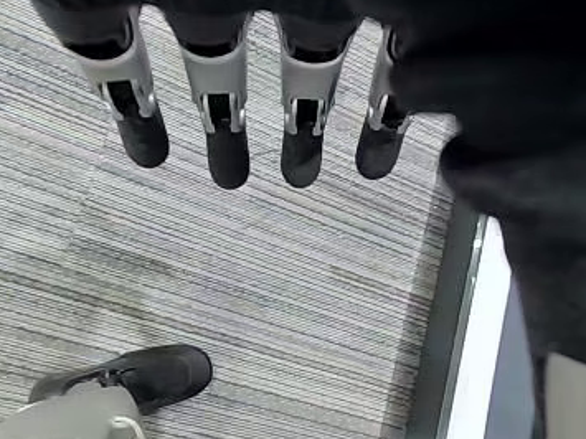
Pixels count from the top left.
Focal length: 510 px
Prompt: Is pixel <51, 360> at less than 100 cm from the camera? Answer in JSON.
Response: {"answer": true}

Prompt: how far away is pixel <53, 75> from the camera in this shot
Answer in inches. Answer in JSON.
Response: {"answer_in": 22.2}

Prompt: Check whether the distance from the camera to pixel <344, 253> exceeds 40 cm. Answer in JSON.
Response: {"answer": true}

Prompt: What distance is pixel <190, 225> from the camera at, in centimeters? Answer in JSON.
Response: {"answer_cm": 58.4}

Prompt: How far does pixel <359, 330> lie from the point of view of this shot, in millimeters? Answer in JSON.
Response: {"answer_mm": 626}

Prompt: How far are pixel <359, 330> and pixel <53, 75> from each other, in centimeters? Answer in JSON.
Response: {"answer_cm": 44.6}

